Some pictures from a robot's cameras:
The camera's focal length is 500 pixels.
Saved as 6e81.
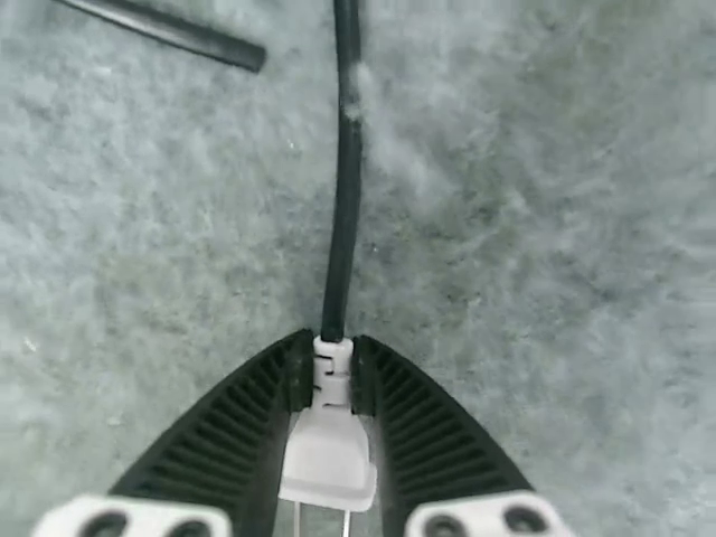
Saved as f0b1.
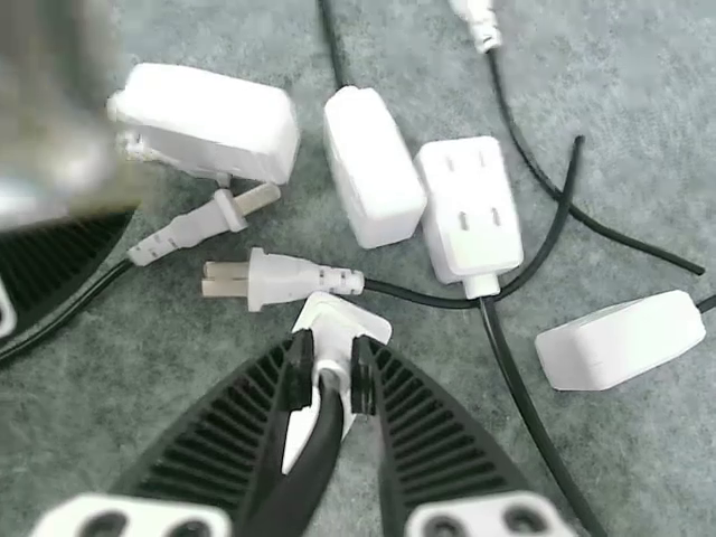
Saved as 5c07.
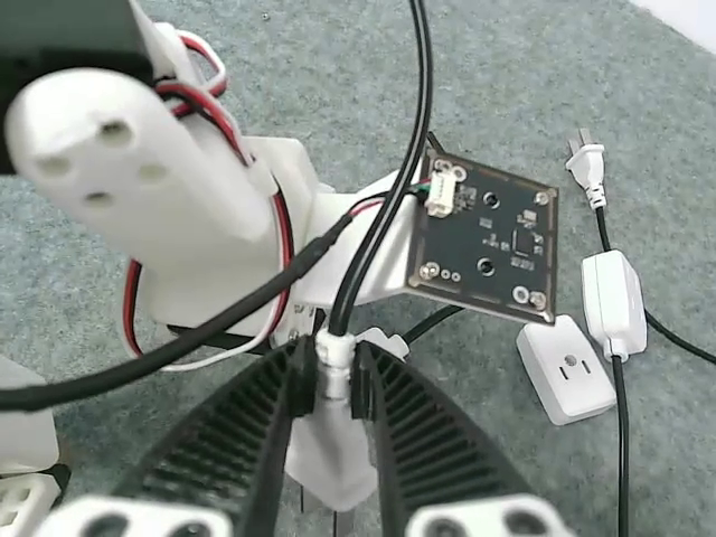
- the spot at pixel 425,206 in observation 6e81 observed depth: 11.8cm
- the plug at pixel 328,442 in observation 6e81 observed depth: 12.4cm
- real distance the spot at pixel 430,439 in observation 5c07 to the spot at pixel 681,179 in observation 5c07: 31.9cm
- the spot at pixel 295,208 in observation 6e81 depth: 11.6cm
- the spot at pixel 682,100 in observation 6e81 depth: 11.5cm
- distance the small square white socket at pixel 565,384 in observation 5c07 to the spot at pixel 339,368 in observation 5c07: 15.6cm
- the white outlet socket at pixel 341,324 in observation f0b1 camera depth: 15.4cm
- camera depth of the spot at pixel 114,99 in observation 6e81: 10.6cm
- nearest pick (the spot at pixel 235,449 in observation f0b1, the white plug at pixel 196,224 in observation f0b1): the spot at pixel 235,449 in observation f0b1
